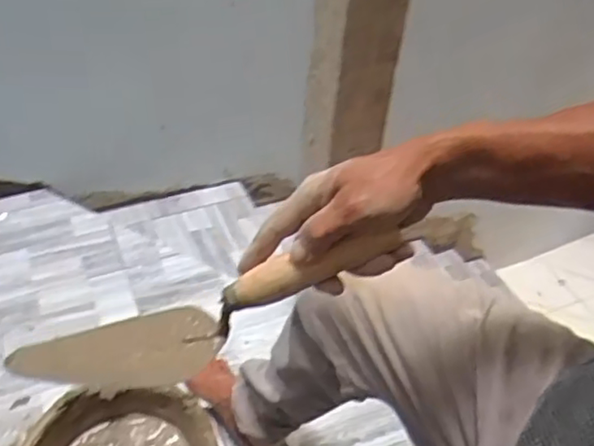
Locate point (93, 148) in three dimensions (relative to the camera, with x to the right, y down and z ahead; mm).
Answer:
(-705, -258, 2181)

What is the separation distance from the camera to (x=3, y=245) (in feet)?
6.726

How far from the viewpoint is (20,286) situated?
1.942 metres

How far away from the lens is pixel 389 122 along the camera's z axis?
1379 millimetres

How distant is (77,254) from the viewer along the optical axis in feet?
6.692

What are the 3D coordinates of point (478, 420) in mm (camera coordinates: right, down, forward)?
(146, 160, 531)

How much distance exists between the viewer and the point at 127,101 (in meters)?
2.015

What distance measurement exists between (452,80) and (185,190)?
4.863 feet

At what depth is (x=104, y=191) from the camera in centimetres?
239.8

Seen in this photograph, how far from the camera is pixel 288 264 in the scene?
449 mm

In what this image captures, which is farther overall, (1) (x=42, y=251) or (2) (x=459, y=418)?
(1) (x=42, y=251)

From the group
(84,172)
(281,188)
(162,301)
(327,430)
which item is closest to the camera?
(327,430)

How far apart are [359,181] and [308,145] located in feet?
3.265

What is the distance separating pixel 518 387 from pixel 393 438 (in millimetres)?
532

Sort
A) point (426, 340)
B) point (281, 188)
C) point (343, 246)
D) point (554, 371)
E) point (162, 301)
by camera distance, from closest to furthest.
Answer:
point (343, 246) → point (554, 371) → point (426, 340) → point (162, 301) → point (281, 188)

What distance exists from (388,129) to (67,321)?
3.698 feet

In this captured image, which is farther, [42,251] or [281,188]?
[281,188]

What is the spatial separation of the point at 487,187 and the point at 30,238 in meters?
1.919

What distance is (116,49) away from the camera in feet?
5.655

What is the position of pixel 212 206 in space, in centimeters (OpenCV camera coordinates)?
(-35.2, -6.9, 265.2)

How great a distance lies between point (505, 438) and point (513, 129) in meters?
0.243

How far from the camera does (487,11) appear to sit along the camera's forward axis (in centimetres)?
130.9

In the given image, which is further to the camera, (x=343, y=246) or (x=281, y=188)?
(x=281, y=188)
